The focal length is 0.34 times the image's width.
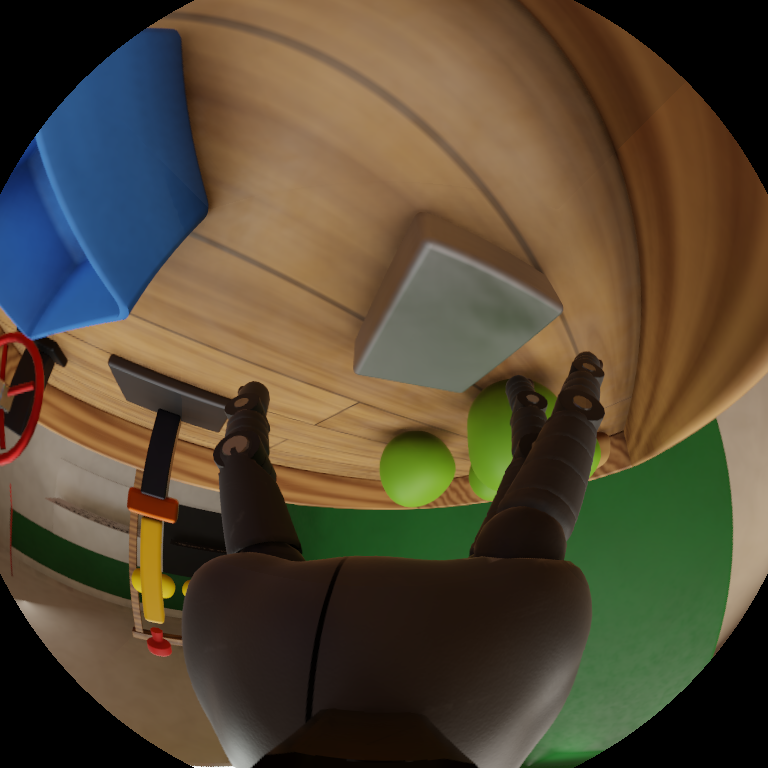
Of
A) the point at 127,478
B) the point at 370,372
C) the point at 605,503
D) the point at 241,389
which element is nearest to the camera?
the point at 241,389

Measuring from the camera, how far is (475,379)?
0.643 feet

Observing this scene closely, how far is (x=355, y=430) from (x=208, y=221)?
14.16 inches

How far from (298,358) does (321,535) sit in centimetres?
241.3

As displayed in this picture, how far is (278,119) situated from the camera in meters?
0.063

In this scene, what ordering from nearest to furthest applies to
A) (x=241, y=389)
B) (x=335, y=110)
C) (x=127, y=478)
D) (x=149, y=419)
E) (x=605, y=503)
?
1. (x=335, y=110)
2. (x=241, y=389)
3. (x=149, y=419)
4. (x=605, y=503)
5. (x=127, y=478)

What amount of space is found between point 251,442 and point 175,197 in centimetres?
11.4

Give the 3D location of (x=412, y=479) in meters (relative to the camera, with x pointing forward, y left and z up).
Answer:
(0.356, -0.041, -0.139)

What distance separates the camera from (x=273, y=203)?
0.102 meters

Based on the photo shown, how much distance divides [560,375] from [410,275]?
250mm

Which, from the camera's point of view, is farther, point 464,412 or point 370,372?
point 464,412

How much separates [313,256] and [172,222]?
8.4 centimetres

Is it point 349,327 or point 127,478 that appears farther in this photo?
point 127,478

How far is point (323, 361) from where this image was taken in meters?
0.236

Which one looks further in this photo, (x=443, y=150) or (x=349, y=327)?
(x=349, y=327)

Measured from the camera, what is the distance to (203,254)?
12.2cm

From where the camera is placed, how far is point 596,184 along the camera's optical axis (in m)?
0.075

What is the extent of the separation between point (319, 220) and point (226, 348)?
0.524ft

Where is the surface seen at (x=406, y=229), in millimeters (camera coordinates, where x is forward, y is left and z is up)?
(122, -12, 83)

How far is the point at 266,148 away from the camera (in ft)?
0.245

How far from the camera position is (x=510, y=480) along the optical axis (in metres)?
0.073

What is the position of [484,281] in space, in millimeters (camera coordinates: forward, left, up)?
(111, -48, 49)

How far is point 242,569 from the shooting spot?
34 millimetres
